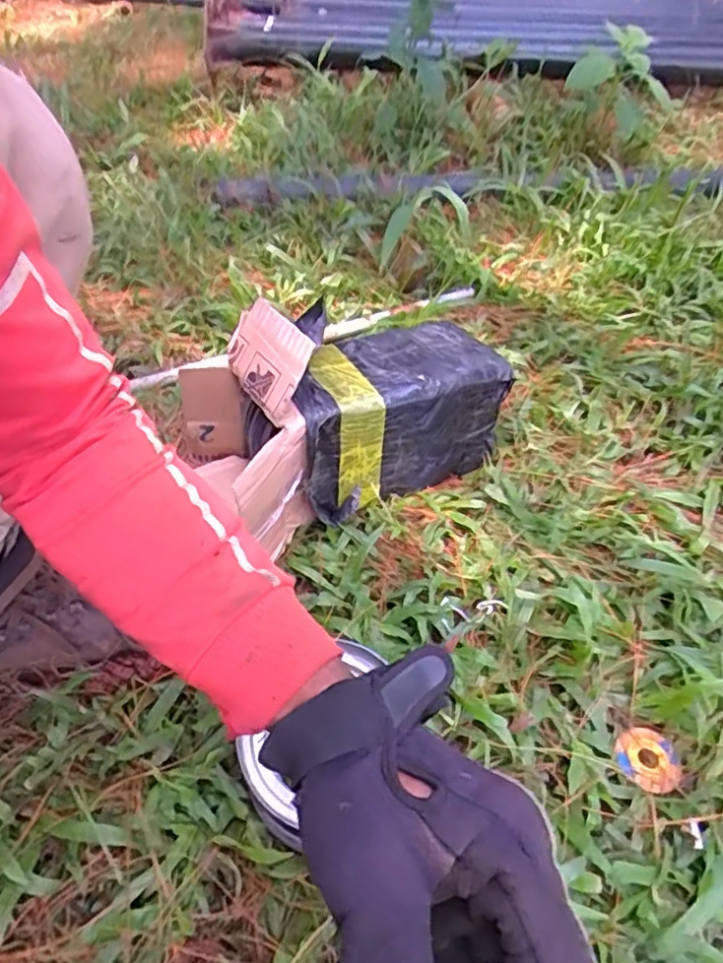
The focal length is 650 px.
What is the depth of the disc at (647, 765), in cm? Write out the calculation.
Edge pixels: (616, 760), (679, 761)
True size ≈ 5.1 cm
Size in pixels = √((679 - 616)² + (761 - 760)²) = 63 px
Depth = focal length × true size / size in pixels = 650 × 5.1 / 63 = 52.6 cm
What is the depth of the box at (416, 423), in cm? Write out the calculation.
Edge pixels: (294, 394), (508, 394)
True size ≈ 23.6 cm
Size in pixels = 508 - 294 = 214 px
Depth = focal length × true size / size in pixels = 650 × 23.6 / 214 = 71.7 cm
